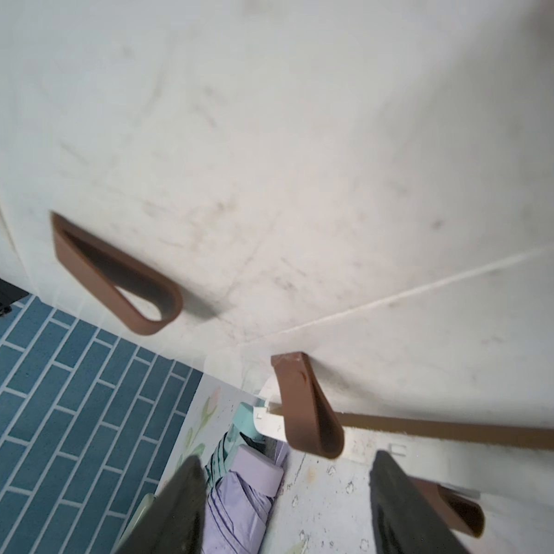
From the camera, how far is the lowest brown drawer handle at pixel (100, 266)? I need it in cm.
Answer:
About 7.7 cm from the camera.
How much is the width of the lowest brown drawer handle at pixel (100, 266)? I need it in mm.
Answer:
I'd put it at 13 mm.
